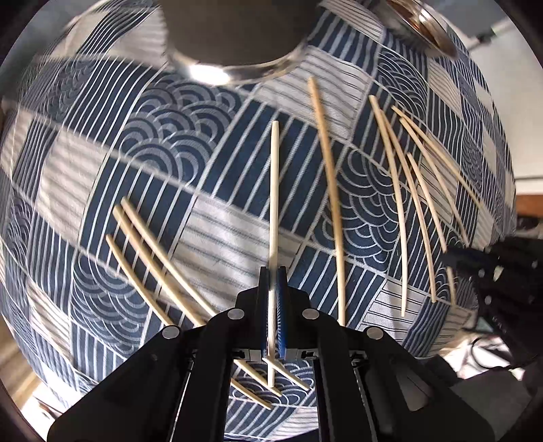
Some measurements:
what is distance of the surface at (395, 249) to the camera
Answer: 148 mm
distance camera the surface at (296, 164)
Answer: 131 mm
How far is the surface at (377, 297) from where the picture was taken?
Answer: 148 mm
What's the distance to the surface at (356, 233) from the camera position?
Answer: 141 mm
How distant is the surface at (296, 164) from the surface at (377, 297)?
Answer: 123 mm
